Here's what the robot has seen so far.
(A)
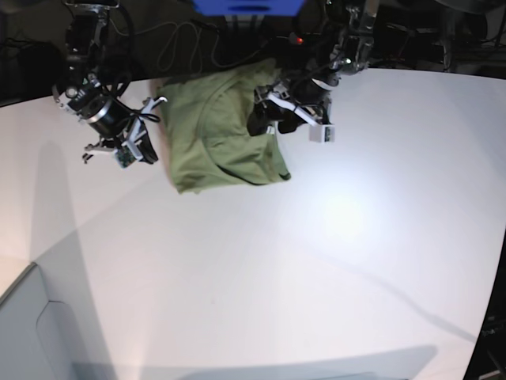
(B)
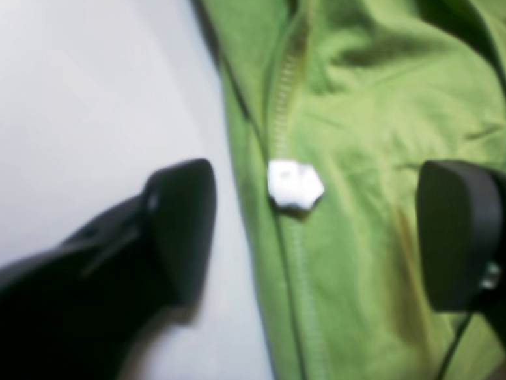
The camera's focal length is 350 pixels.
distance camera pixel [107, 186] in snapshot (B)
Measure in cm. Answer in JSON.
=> {"result_cm": 11.8}
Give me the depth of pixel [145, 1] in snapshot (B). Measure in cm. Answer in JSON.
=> {"result_cm": 12.6}
